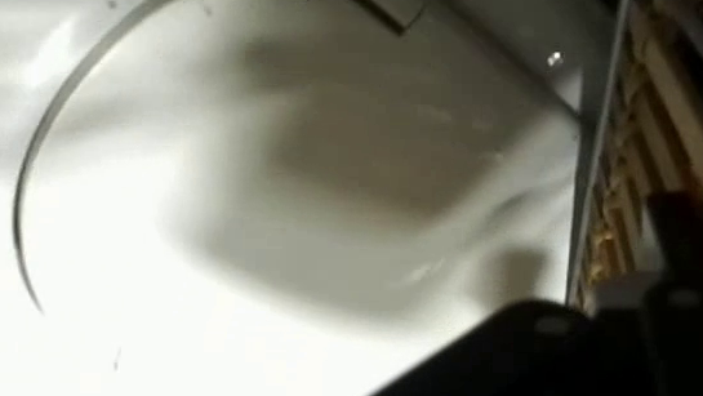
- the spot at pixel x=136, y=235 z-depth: 232mm.
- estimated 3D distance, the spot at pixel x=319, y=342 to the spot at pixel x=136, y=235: 67mm.
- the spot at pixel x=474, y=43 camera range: 242mm.
